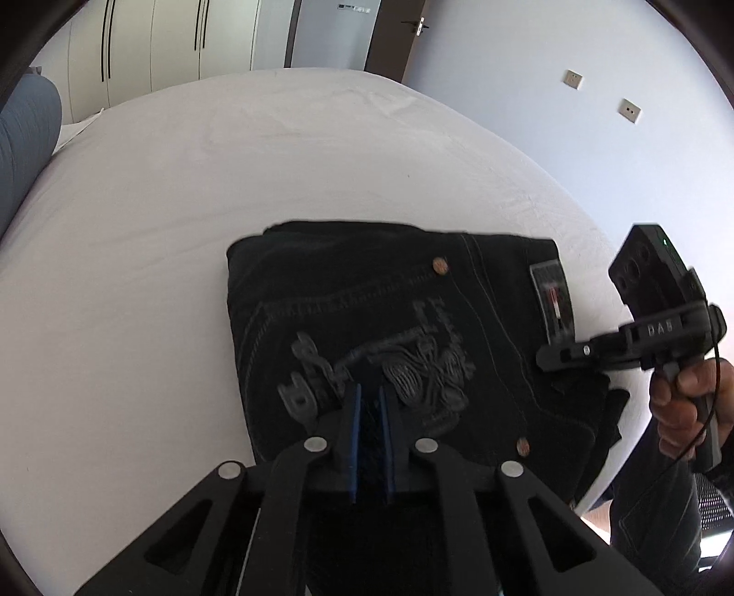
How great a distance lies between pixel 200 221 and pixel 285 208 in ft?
0.282

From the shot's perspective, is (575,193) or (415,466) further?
(575,193)

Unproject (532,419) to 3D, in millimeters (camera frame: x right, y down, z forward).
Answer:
(102, 61, 138)

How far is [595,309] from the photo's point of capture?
26.3 centimetres

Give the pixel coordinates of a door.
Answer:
(394, 32)

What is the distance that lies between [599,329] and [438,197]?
0.835 ft

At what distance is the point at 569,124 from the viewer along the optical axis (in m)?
1.000

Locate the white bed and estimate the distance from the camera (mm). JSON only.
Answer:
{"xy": [229, 160], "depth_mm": 303}

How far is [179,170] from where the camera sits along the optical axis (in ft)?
0.919

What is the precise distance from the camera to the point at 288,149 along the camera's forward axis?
1.104ft

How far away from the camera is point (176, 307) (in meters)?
0.175

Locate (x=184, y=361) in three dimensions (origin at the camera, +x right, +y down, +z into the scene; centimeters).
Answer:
(-11.4, 2.9, 15.5)

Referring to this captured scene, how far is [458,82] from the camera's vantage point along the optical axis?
5.180 feet

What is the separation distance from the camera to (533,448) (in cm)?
13.0

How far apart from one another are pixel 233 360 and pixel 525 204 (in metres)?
0.450

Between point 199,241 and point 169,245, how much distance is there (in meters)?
0.030

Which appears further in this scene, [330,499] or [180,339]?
[180,339]

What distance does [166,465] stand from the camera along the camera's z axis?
0.116 metres

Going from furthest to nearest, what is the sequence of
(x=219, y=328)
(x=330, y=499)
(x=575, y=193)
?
(x=575, y=193)
(x=219, y=328)
(x=330, y=499)
